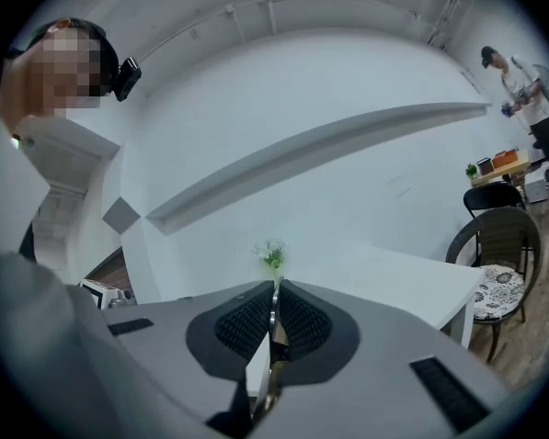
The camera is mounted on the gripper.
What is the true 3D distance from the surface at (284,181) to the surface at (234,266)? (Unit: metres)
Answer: 0.612
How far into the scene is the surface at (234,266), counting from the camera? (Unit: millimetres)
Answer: 831
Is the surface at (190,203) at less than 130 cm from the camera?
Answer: yes
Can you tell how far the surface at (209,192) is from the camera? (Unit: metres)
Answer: 0.894
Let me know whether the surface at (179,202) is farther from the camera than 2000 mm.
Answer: no
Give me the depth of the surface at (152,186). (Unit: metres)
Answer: 0.803
